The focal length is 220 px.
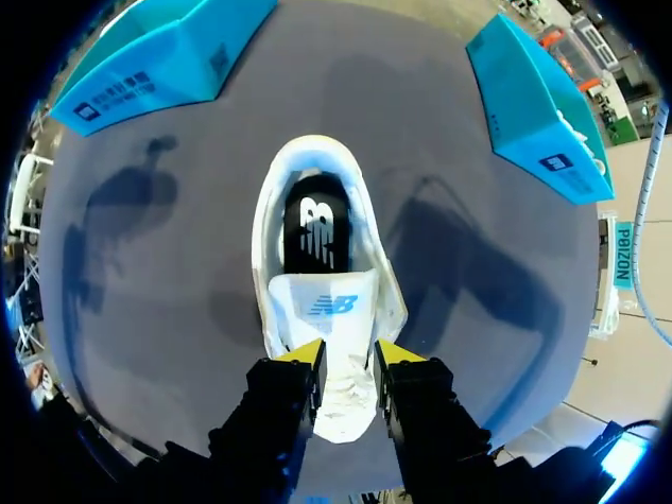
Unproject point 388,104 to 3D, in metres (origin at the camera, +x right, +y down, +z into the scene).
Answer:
(0.064, -0.193, 0.240)

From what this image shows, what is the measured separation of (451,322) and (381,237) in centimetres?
14.6

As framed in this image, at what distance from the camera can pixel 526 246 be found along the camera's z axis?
271 millimetres

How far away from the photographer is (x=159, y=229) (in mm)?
205

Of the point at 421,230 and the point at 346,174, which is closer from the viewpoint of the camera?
the point at 346,174

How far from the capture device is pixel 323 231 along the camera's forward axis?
7.22 inches

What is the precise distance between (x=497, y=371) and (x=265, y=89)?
1.805 feet

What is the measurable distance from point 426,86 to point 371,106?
11.3cm

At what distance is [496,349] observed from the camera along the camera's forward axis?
26.3cm

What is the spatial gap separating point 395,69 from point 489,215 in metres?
0.259

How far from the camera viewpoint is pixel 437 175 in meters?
0.248

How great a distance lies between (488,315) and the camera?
0.851 feet

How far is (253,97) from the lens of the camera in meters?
0.218

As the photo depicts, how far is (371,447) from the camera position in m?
0.235

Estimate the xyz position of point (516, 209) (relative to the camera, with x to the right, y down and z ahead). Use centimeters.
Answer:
(28.7, -7.1, 26.8)

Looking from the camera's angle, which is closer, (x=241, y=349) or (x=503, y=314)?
(x=241, y=349)

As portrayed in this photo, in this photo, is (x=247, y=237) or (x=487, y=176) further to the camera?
(x=487, y=176)

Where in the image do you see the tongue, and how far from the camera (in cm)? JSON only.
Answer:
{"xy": [321, 305], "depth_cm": 13.6}
